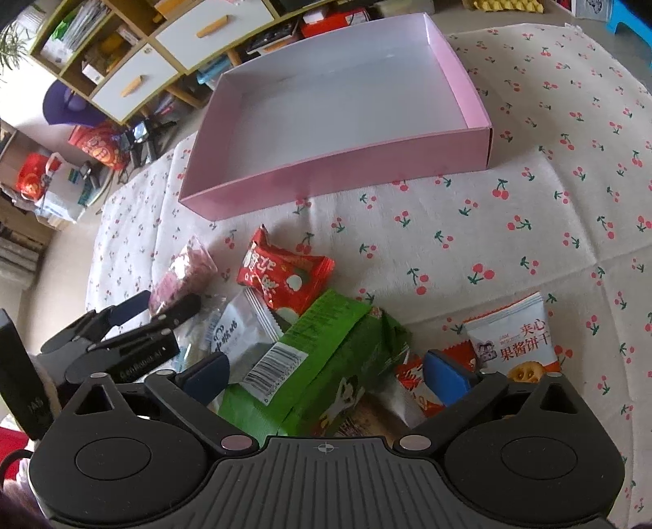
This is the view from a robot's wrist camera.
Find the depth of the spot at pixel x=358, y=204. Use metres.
Its depth is about 0.226 m.
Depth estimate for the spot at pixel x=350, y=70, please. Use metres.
0.279 m from the camera.
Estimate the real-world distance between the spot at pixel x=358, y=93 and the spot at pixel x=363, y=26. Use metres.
Looks like 0.088 m.
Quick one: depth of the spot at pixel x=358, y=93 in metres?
Approximately 0.263 m.
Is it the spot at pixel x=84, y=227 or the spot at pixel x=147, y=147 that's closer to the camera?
It's the spot at pixel x=147, y=147.
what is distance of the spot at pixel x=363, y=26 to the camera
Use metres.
Approximately 0.239 m.
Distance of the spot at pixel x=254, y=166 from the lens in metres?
It's 0.281 m away.
